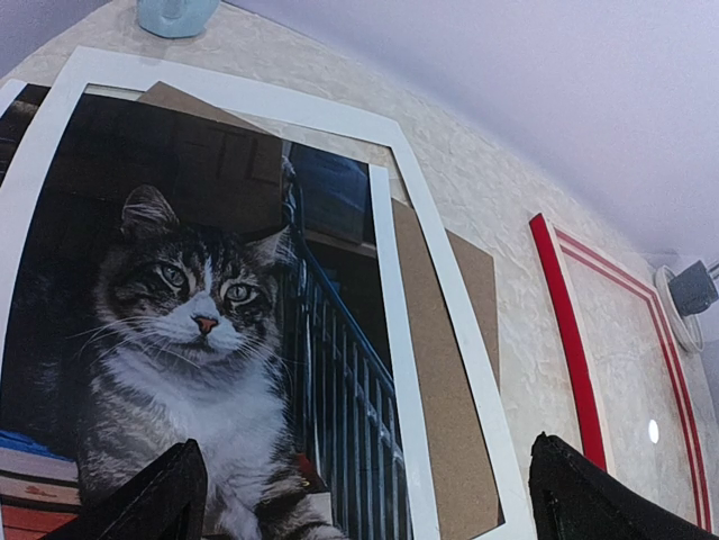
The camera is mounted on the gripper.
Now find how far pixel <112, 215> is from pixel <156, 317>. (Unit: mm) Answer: 62
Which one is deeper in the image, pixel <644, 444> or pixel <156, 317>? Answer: pixel <644, 444>
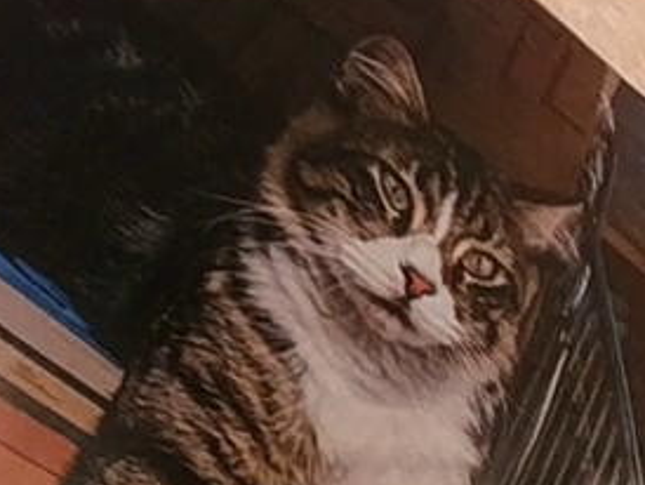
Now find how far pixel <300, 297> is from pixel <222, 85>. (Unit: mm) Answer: 66
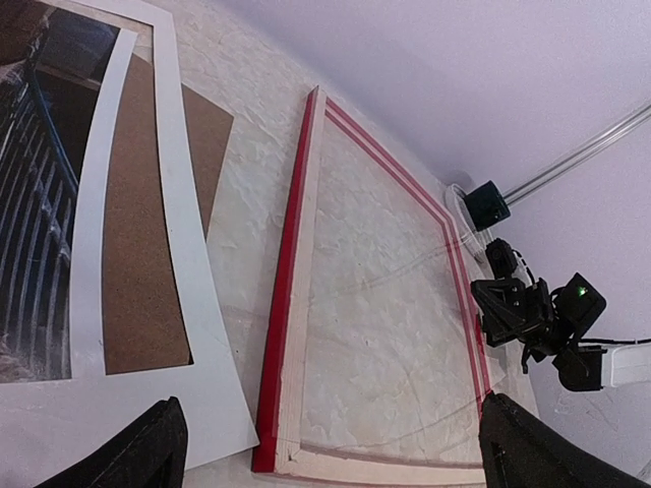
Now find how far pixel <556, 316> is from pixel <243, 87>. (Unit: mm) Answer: 479
